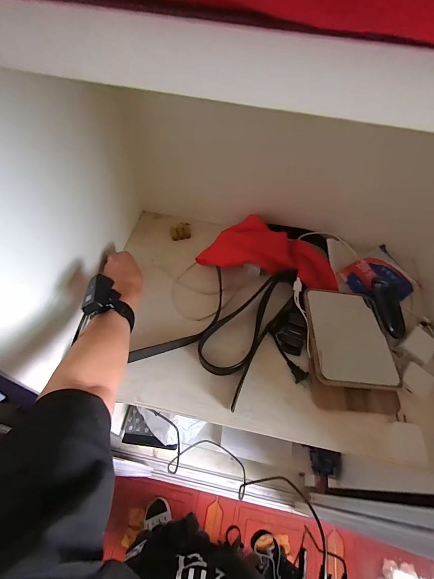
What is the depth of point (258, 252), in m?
0.627
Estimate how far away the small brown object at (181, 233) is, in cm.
72.4
